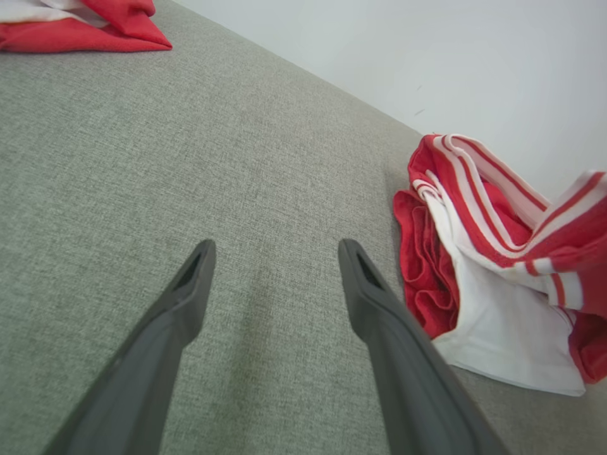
> Pixel x=395, y=197 or pixel x=537, y=102: which one is nearer the camera? Answer in a sentence.
That would be pixel x=395, y=197.
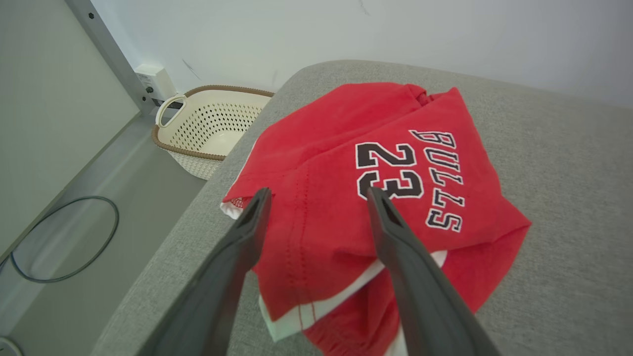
> Pixel x=529, y=118 or pixel x=133, y=234: which one is nearer the camera? Answer in a sentence.
That would be pixel x=529, y=118.
